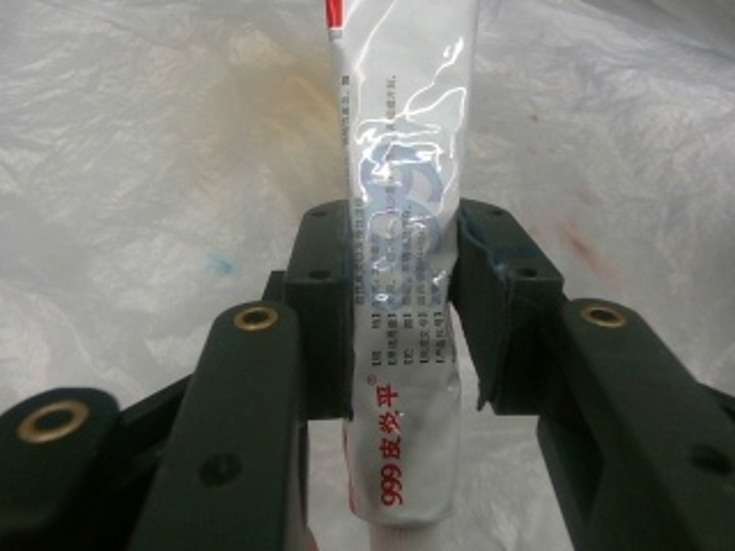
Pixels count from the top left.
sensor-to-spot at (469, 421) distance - 6 in
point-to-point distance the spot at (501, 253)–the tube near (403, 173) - 1 in
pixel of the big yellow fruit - big yellow fruit not visible
